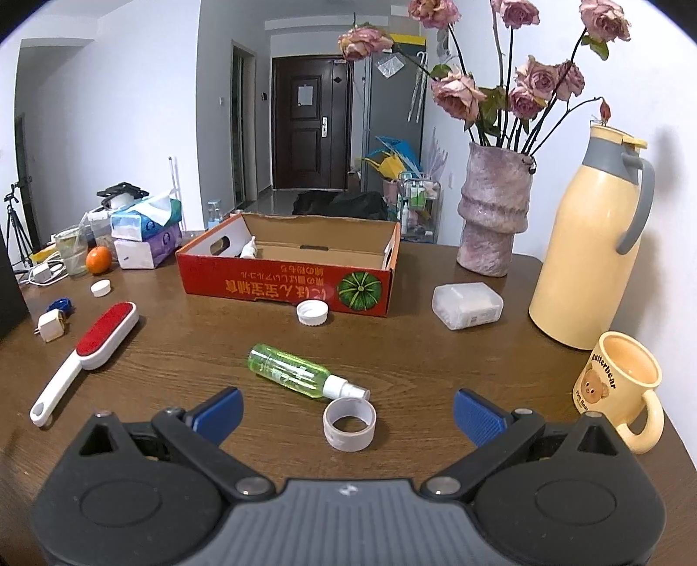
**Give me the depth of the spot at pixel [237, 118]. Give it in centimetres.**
The camera is 325.9 centimetres from the spot at pixel [237, 118].

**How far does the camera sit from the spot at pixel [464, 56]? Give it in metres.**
Around 1.304 metres.

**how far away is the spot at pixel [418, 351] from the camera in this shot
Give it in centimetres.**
The depth is 39.2 centimetres.

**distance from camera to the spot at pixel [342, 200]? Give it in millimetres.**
About 1645 millimetres from the camera.

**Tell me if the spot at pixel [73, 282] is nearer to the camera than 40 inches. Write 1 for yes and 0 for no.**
1

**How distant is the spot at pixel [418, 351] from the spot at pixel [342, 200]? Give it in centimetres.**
roughly 141.5 centimetres

